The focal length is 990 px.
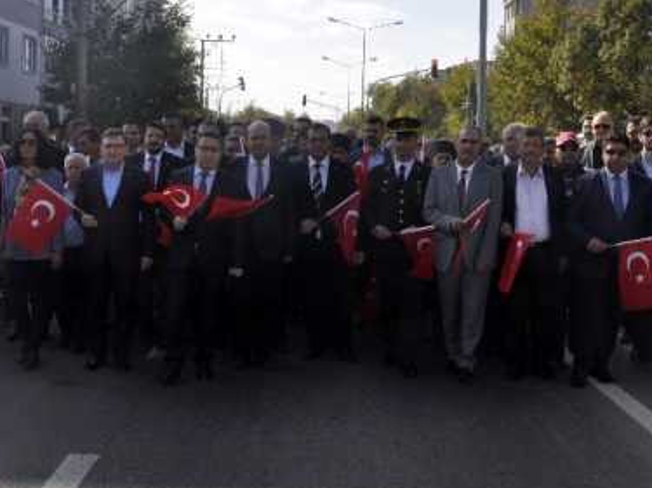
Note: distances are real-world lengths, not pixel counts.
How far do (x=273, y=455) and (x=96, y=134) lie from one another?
19.8 ft

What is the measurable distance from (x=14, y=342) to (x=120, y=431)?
3.23m

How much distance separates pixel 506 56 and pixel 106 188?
44.4m

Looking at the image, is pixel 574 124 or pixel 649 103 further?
pixel 574 124

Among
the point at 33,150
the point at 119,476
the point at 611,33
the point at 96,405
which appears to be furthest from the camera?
the point at 611,33

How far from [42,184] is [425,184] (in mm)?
3184

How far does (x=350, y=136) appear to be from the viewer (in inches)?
440

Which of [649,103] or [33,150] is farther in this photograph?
[649,103]

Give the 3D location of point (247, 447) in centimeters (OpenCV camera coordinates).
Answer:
(-47, 121, 599)

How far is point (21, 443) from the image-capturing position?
6000 millimetres

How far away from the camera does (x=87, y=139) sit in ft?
34.7

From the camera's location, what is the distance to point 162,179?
9.02 meters

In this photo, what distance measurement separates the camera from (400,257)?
8.20 meters

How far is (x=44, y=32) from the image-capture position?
45105 millimetres

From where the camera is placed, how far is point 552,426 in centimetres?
652

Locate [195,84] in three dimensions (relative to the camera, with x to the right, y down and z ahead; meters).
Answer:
(-4.62, -5.67, 35.01)

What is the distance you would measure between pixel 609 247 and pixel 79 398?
4.17 meters

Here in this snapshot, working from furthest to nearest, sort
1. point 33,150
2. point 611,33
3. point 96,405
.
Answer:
point 611,33 → point 33,150 → point 96,405

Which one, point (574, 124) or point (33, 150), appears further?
point (574, 124)

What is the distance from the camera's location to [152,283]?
842cm

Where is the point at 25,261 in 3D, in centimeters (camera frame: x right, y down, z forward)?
(-248, 14, 819)

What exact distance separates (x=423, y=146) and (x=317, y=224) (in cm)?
164

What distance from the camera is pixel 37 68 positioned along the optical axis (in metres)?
44.2
